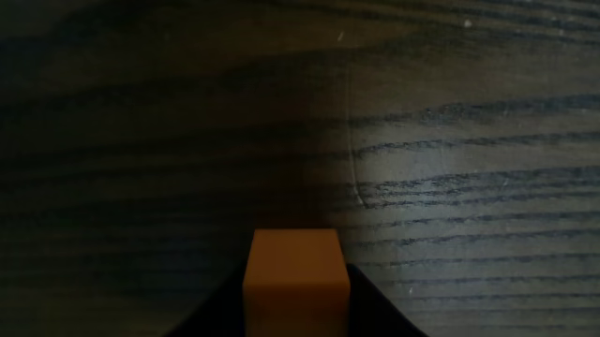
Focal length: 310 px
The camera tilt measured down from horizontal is 72 deg.
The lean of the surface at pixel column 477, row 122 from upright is 90 deg.
